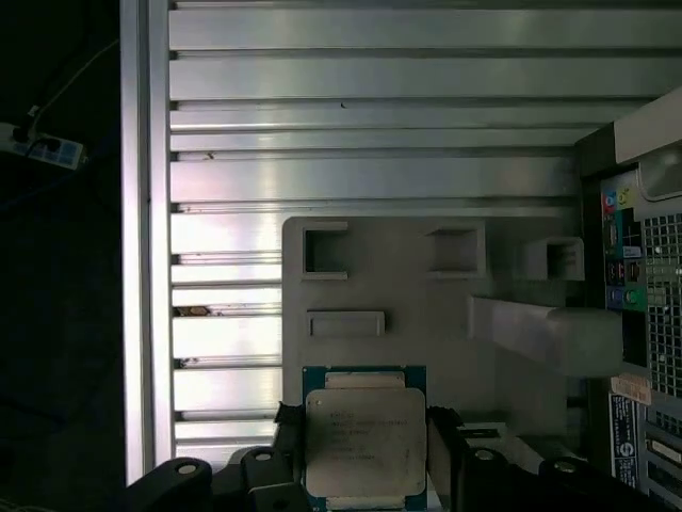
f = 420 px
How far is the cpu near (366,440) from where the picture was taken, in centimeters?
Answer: 14.8 centimeters
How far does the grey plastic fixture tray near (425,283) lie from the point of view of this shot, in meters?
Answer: 0.320 meters
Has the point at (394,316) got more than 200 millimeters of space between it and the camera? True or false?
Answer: true
